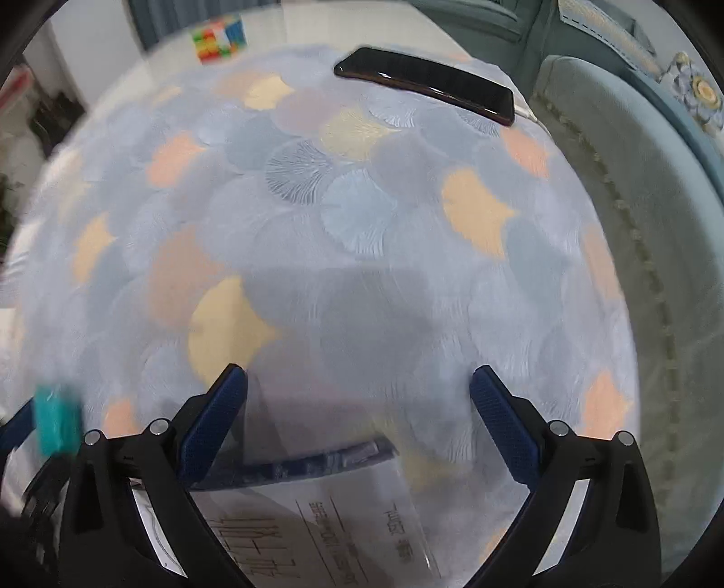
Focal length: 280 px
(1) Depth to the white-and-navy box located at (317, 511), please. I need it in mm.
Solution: 91
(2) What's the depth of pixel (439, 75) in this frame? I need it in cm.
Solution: 20
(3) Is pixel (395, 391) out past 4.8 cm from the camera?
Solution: yep
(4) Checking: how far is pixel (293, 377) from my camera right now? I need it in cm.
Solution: 11
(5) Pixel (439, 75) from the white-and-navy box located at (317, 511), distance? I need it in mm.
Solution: 331
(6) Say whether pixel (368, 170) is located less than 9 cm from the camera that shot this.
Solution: nope
